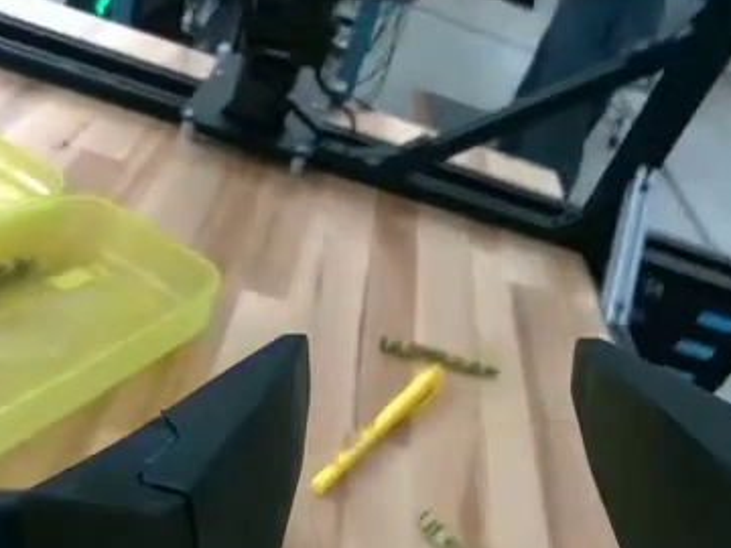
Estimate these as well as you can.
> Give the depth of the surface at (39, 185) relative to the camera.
49.9 cm.
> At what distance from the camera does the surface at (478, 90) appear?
326.3 cm.
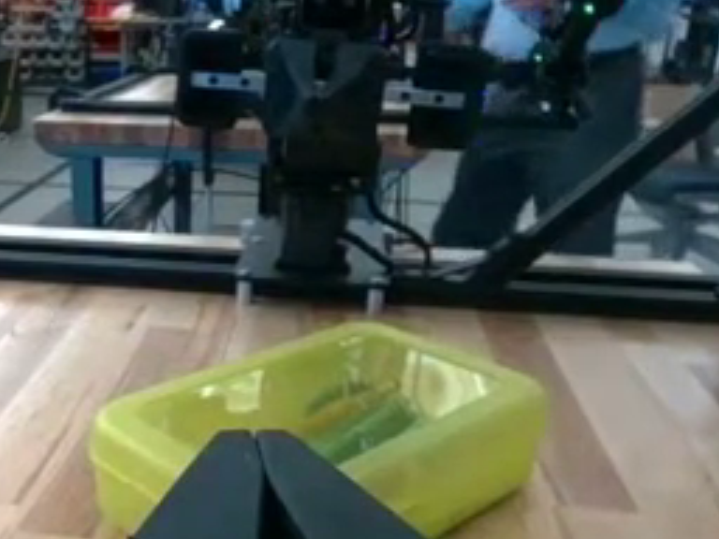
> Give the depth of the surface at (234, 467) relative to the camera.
9.2 cm.
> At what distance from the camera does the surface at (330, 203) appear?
74.8 cm.
